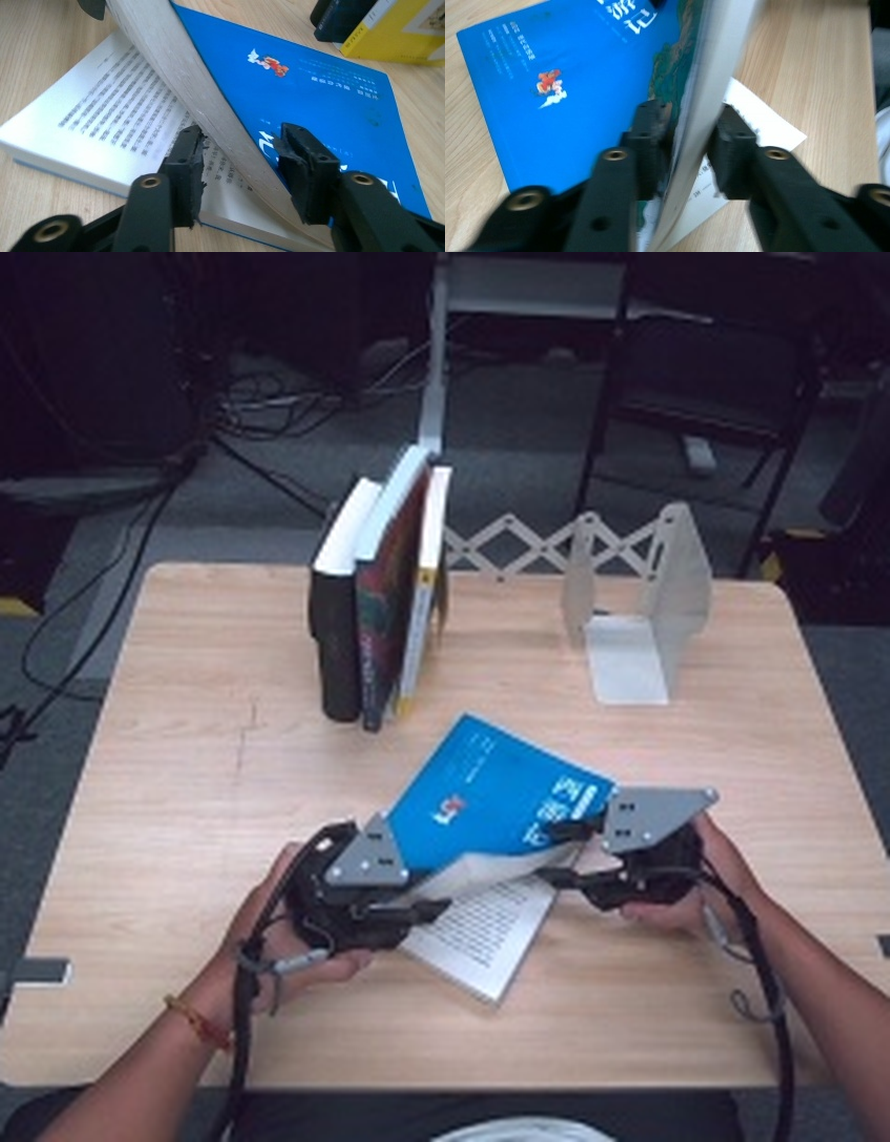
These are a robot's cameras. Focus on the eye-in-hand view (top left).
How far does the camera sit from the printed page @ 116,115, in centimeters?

Approximately 15 cm.

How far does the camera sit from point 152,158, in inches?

5 in or so.

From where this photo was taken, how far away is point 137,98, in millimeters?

It's roughly 156 mm from the lens.

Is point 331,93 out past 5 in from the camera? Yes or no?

Yes

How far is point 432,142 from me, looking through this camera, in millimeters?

That's 211 mm.

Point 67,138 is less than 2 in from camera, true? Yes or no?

No

